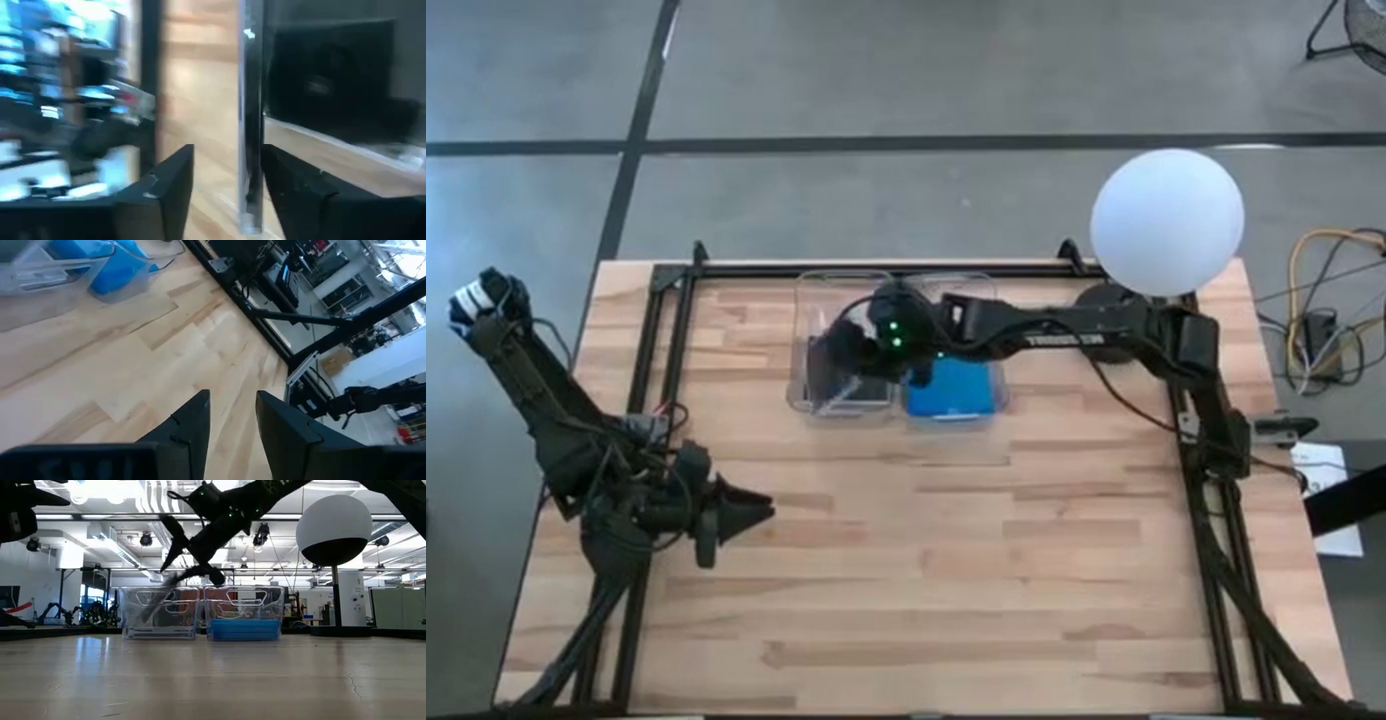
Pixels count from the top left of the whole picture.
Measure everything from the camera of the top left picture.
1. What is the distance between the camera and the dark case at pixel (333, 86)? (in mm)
194 mm.
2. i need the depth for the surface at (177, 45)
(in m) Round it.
0.38 m.
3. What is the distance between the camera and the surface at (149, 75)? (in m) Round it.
0.44 m.
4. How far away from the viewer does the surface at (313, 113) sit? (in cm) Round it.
21 cm.
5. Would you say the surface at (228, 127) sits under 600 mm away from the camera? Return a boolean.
True
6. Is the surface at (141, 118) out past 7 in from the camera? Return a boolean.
True
